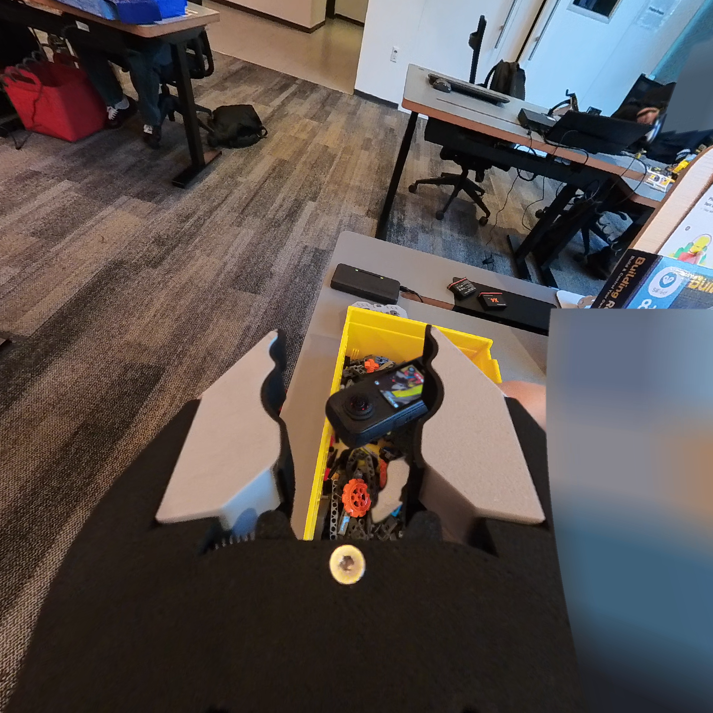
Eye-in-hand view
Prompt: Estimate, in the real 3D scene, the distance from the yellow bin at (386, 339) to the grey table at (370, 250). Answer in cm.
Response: 30.7

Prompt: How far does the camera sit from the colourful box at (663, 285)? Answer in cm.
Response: 43.5

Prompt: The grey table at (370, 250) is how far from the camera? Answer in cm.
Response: 66.4

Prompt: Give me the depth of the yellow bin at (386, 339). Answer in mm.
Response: 440

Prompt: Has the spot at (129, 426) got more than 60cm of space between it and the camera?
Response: Yes.

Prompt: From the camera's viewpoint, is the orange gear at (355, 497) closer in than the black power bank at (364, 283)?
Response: Yes.

